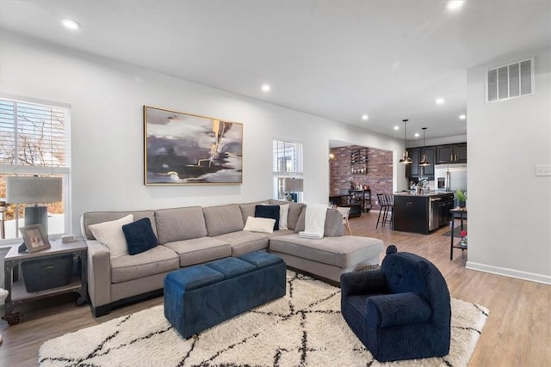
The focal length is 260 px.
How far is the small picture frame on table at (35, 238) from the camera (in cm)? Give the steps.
Opposite edges: (32, 224), (38, 251)
Actual span ≈ 26.1 cm
Apparent span = √((38 - 32)² + (251 - 224)²) = 28 px
Depth = focal length · actual span / apparent span = 260 · 26.1 / 28 = 242.4 cm
